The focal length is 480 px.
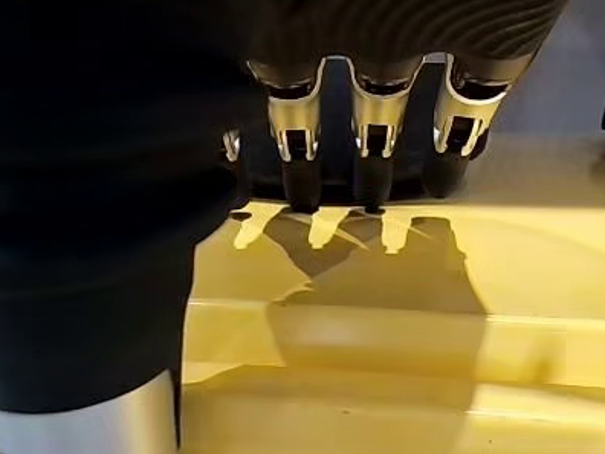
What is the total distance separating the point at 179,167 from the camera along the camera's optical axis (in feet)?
0.189

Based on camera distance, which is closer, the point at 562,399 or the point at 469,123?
the point at 562,399

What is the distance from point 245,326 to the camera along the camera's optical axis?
87mm

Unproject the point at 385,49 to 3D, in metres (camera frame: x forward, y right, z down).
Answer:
(0.087, 0.015, -0.031)

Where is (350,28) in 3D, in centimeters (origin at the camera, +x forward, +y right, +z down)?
(8.3, 0.8, -3.2)

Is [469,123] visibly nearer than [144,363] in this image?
No

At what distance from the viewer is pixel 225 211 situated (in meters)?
0.064

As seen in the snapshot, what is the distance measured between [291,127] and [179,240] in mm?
96

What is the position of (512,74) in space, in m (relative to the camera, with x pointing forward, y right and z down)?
(0.104, 0.045, -0.033)

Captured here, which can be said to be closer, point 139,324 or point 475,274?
point 139,324

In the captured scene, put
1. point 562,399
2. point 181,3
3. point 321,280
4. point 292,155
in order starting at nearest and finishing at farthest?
point 181,3, point 562,399, point 321,280, point 292,155

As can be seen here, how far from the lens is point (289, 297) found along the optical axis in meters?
0.091

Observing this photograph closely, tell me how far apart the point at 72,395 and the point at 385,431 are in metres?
0.046

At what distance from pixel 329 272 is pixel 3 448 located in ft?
0.209

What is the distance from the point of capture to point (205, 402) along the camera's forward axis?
8.0 cm

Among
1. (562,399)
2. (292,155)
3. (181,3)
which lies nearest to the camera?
(181,3)

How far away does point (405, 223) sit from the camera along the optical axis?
0.153m

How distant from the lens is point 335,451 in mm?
77

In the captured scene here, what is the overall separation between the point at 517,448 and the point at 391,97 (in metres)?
0.098

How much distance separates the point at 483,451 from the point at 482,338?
0.060ft

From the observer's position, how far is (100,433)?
0.065m

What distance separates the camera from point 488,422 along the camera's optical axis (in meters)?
0.070
